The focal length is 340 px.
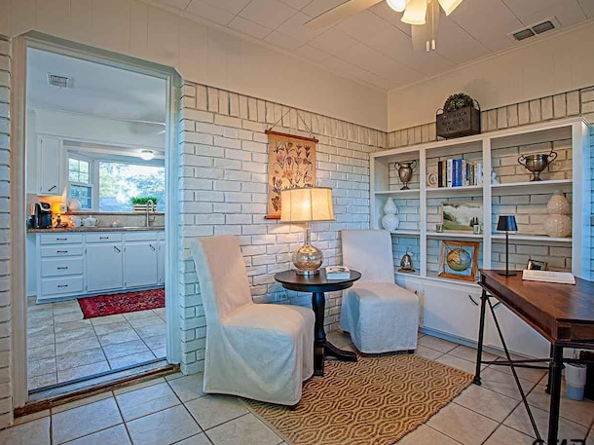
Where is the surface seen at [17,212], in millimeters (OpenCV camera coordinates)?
(-1613, -56, 1971)

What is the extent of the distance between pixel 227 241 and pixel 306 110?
59.2 inches

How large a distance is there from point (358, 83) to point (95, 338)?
12.0 feet

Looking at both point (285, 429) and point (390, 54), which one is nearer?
point (285, 429)

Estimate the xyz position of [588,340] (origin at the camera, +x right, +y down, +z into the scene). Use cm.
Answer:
(112, 45, 130)

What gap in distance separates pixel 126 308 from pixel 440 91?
14.3 feet

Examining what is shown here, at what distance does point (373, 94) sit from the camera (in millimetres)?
3835

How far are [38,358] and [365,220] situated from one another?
321 centimetres

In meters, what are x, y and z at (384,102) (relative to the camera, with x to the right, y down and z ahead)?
(1.01, -1.39, 3.96)

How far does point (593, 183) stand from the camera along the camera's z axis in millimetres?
2562

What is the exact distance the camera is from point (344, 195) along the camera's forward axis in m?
3.57

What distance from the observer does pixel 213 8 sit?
234 centimetres

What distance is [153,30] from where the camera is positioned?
2.31 metres

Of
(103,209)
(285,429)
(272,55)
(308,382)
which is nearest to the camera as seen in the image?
(285,429)

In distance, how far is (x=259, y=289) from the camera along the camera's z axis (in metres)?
2.87

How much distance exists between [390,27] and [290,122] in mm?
1088

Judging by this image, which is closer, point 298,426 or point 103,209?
point 298,426

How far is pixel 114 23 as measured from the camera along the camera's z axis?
85.4 inches

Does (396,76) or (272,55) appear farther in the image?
(396,76)

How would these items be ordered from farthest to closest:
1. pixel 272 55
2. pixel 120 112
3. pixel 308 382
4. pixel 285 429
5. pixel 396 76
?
pixel 120 112
pixel 396 76
pixel 272 55
pixel 308 382
pixel 285 429

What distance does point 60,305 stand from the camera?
429 centimetres

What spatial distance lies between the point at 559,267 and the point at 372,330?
1586mm

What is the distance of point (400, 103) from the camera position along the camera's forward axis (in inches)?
152
